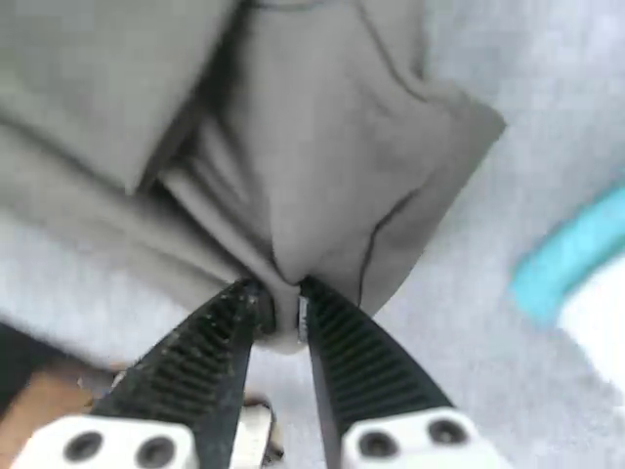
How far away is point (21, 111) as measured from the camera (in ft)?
0.505

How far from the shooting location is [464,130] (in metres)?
0.137

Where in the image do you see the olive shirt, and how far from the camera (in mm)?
(292,165), 144 mm

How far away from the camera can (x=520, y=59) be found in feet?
0.427

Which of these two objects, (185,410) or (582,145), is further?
(582,145)

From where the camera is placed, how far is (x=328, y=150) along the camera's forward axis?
0.466 ft

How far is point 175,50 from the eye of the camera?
5.17 inches

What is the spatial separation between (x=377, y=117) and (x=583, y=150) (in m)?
0.069

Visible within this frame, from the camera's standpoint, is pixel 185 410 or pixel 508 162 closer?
pixel 185 410

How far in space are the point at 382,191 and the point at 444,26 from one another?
0.053 meters

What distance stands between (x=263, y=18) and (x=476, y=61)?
0.063 m

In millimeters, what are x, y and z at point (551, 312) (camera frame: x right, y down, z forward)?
(89, 30, 162)

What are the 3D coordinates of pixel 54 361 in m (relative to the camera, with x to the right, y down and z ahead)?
(-0.151, 0.078, 0.265)

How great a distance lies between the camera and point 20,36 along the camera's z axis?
0.138m

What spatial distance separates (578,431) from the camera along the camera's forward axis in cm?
25.1

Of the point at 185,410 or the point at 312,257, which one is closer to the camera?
the point at 185,410

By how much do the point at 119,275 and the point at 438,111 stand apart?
6.31 inches

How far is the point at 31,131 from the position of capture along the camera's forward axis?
0.157 meters
